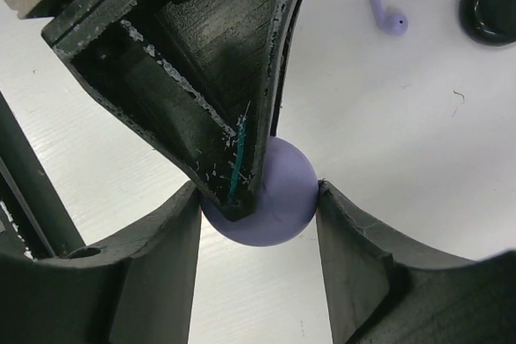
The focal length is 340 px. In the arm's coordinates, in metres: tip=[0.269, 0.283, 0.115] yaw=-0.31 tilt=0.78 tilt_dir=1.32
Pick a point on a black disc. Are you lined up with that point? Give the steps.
Black disc: pixel (504, 2)
Where the gripper would land if lowered straight down: (260, 187)
Error right in the picture ≈ 0.145 m
Error up in the picture ≈ 0.100 m
Picture right, in the arm's axes = (cos(yaw), sin(yaw)) = (cos(-0.31), sin(-0.31)) = (0.952, -0.305)
Picture up, in the arm's axes = (-sin(yaw), cos(yaw)) = (0.305, 0.952)
Move = error right × picture right + error up × picture up = 0.145 × (0.952, -0.305) + 0.100 × (0.305, 0.952) = (0.169, 0.051) m
New position = tip + move = (0.269, 0.283) + (0.169, 0.051) = (0.438, 0.334) m
Length of the move = √(0.169² + 0.051²) = 0.177 m
Lined up (within 0.02 m)? 0.177 ≥ 0.02, so no
